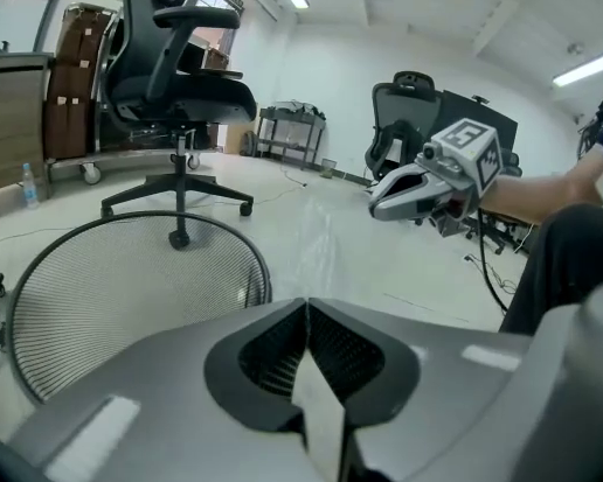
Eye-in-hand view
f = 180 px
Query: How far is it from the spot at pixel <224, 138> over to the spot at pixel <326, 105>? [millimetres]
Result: 1753 mm
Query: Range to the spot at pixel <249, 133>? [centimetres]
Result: 264.9 cm
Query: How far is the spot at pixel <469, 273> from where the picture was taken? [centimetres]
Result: 78.9 cm
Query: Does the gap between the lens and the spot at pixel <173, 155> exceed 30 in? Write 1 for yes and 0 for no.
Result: 1
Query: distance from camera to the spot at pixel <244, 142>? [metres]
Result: 2.697 m
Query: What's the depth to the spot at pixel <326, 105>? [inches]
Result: 91.2 in
